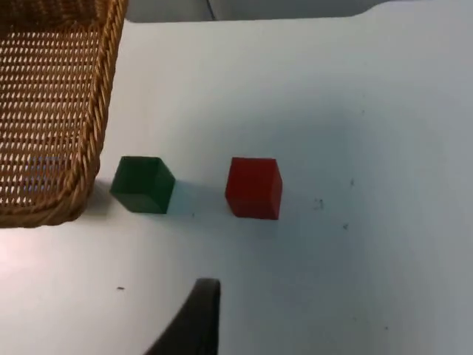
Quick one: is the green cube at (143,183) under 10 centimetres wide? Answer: Yes
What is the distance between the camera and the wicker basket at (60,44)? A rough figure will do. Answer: 44 centimetres
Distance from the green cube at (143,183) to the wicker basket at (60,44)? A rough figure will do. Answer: 16 centimetres
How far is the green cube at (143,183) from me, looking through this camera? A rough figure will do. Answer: 49 centimetres
